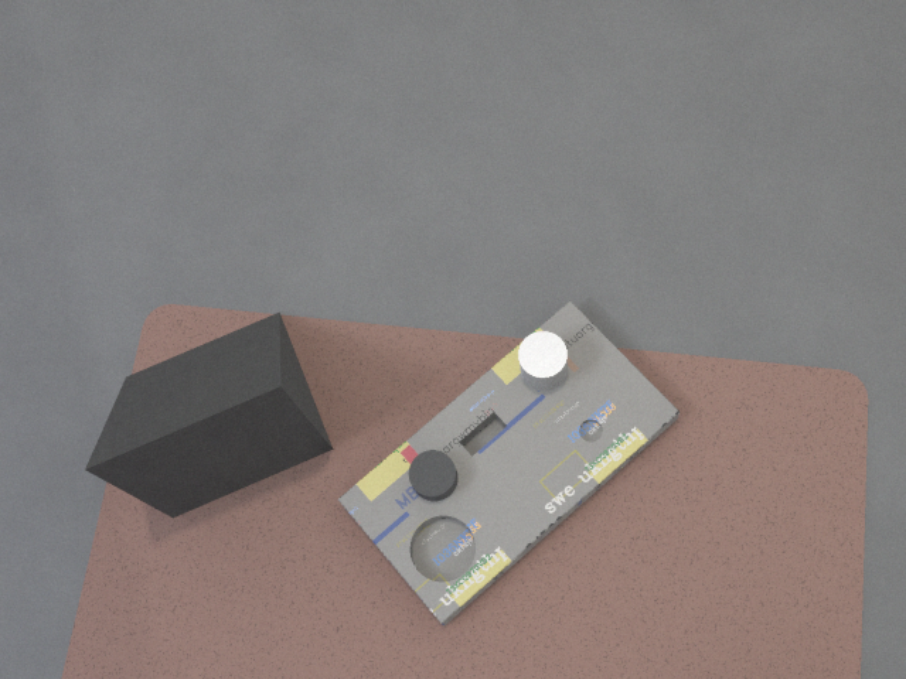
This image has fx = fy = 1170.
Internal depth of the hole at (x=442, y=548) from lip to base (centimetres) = 1
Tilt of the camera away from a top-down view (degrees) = 20
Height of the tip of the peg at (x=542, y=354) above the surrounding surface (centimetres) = 3
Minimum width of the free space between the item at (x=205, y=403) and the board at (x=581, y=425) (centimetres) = 3
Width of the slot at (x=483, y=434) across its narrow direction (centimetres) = 1
